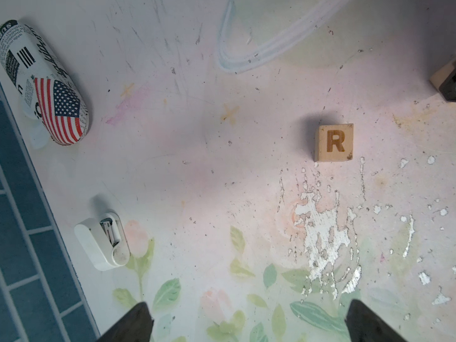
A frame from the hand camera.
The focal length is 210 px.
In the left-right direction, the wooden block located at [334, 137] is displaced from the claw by 8 cm to the right.
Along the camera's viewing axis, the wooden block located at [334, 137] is 19 cm out.
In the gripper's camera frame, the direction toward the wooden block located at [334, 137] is up.
